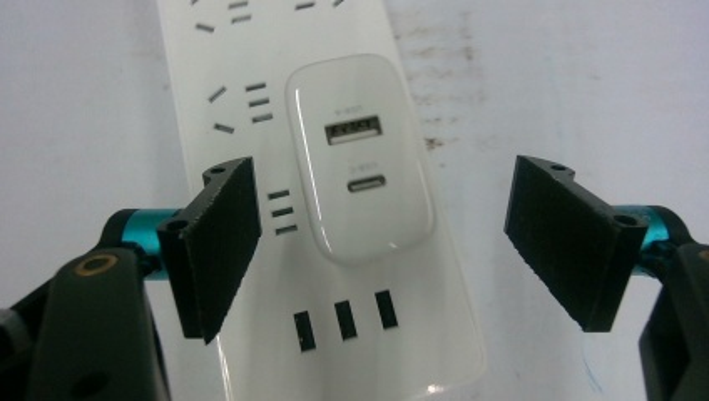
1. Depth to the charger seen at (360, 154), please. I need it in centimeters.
It's roughly 12.9 cm from the lens.
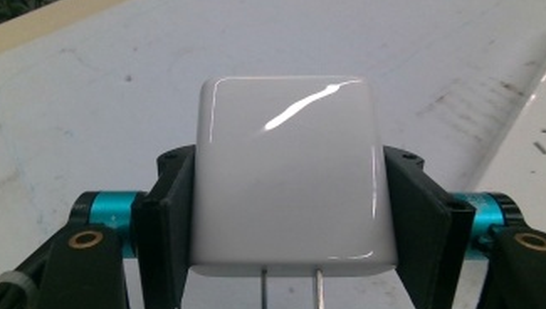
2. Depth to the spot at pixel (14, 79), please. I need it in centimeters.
It's roughly 26.4 cm from the lens.
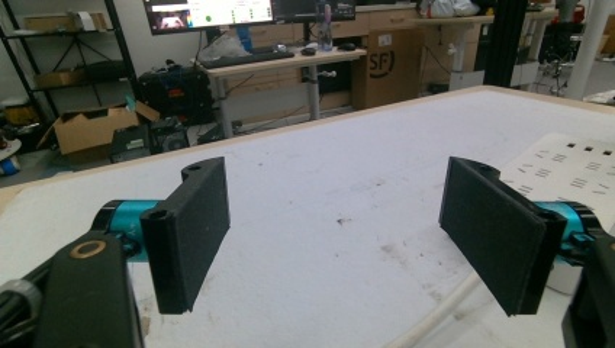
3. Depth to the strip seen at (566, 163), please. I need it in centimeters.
It's roughly 28.4 cm from the lens.
